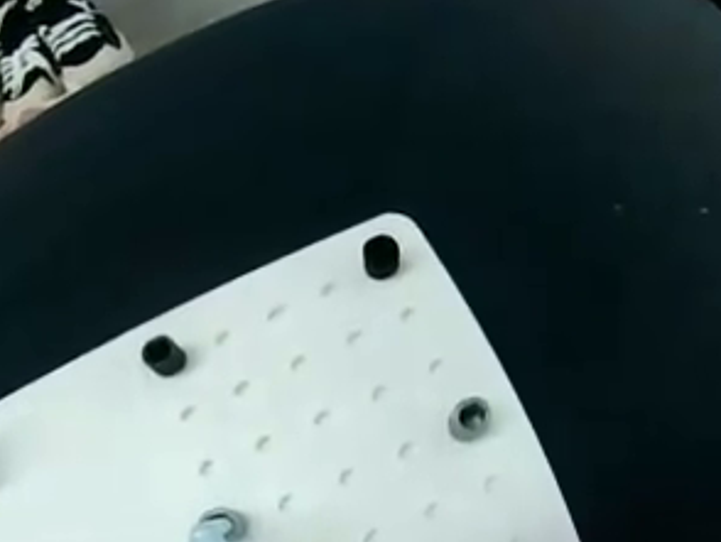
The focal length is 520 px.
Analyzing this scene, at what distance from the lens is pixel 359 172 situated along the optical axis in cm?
21.3

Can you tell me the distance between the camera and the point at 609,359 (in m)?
0.17

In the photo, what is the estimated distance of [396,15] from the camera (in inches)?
10.79

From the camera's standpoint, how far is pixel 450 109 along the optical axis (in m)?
0.23

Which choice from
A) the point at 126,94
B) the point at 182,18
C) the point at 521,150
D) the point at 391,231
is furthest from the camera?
the point at 182,18

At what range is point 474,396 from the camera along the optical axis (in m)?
0.16

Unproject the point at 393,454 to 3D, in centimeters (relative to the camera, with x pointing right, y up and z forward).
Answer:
(1.1, -5.4, 14.8)

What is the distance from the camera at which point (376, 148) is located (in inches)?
8.65

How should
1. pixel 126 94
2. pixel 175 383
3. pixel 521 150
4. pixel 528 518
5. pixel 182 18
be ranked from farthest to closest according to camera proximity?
pixel 182 18, pixel 126 94, pixel 521 150, pixel 175 383, pixel 528 518

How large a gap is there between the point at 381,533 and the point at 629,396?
0.329 ft

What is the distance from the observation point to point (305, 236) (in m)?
0.20

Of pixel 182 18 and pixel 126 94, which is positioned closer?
pixel 126 94

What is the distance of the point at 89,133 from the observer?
0.24 meters

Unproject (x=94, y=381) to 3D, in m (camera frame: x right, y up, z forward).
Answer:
(-0.094, -0.037, 0.163)

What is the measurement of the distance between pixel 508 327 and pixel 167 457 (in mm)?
124

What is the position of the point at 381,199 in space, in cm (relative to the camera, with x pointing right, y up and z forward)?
(0.9, 2.8, 20.6)

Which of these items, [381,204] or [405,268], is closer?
[405,268]

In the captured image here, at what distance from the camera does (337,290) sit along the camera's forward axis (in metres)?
0.18

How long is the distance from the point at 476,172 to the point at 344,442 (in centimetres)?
12.4

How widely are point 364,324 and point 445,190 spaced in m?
0.07

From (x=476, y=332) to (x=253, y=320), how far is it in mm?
75

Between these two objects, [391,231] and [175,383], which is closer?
[175,383]

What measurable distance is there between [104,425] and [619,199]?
0.22 metres
